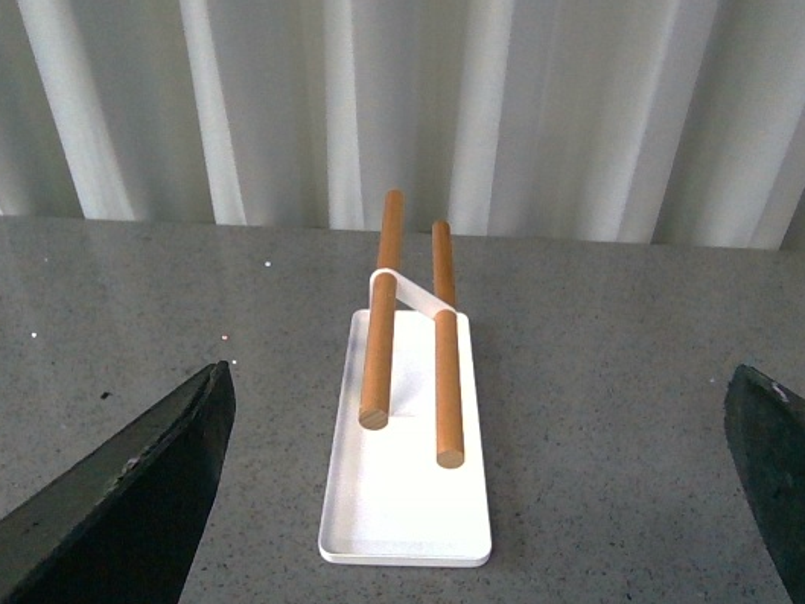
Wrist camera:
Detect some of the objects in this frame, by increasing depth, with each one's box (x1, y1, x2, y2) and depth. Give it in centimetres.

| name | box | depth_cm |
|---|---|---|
| brown wooden stick | [432, 221, 464, 469] | 30.8 |
| brown wooden stick | [359, 190, 403, 429] | 30.9 |
| white strap | [370, 268, 455, 319] | 39.2 |
| white plastic tray | [318, 310, 492, 567] | 40.1 |

